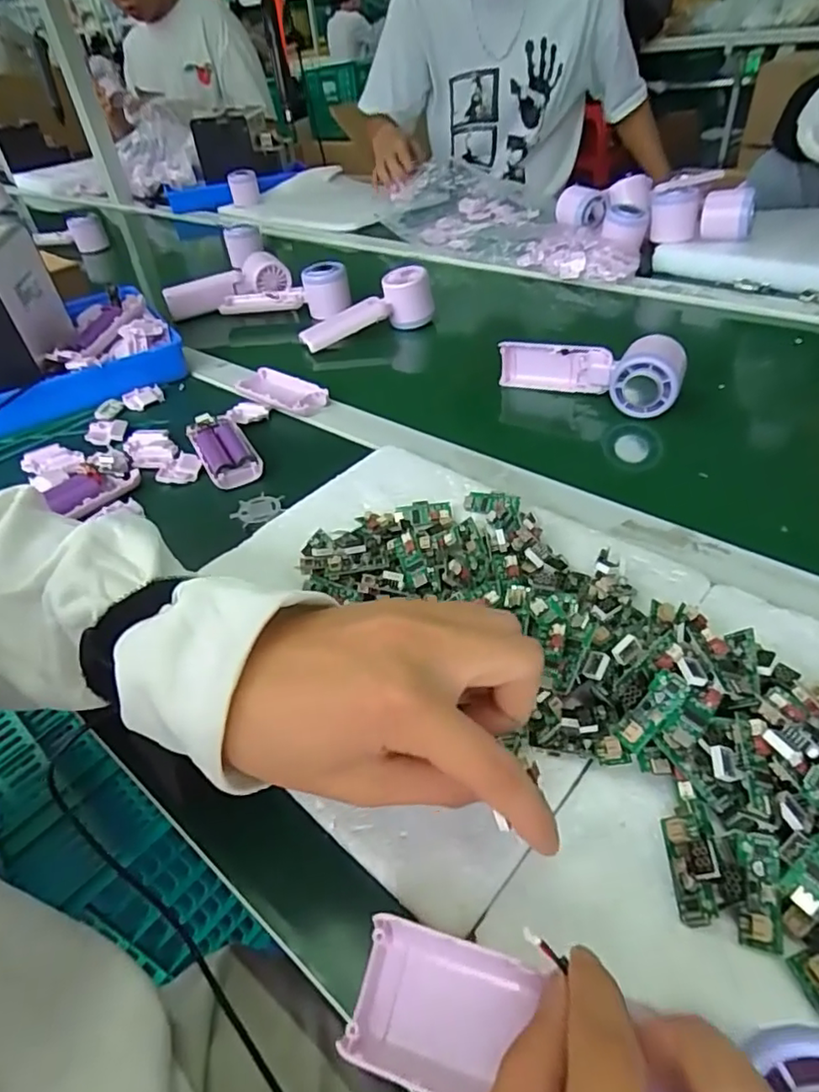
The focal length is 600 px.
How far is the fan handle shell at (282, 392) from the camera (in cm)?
60.8
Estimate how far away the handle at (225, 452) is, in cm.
53.2
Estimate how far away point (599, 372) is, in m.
0.535
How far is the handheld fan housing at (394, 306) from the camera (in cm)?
70.6
